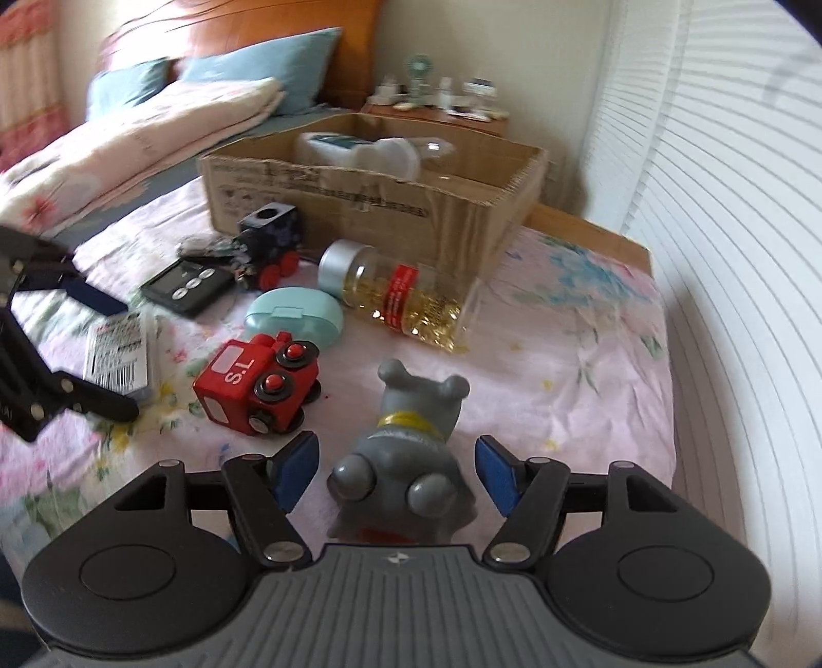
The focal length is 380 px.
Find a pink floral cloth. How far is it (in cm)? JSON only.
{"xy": [563, 365], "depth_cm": 22.1}
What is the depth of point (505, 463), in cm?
10.1
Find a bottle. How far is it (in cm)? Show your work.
Location: (417, 302)
Edge pixels: (319, 269), (472, 319)
Apparent size = sqrt((472 - 319)^2 + (319 - 269)^2) = 161 px
True size: about 9.8 cm
Depth = focal length * true size / apparent size = 380 * 9.8 / 161 = 23.1 cm
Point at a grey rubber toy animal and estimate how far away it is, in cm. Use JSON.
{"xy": [400, 483], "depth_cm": 11.7}
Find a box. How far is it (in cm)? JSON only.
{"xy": [455, 221], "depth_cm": 21.2}
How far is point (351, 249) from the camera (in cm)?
22.4
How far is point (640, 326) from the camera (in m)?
0.26
